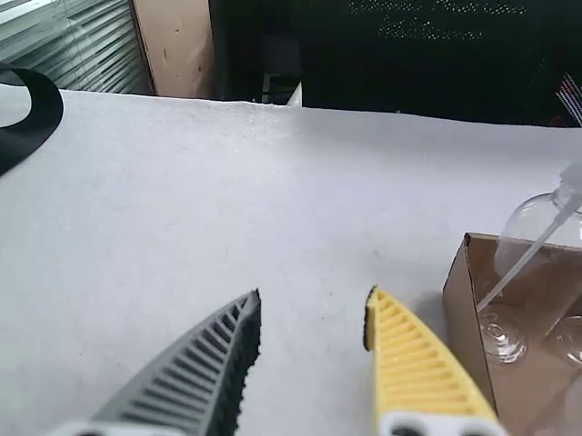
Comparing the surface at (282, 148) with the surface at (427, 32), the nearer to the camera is the surface at (282, 148).
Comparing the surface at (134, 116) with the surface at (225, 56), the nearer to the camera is the surface at (134, 116).
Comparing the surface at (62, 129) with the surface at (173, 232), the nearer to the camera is the surface at (173, 232).
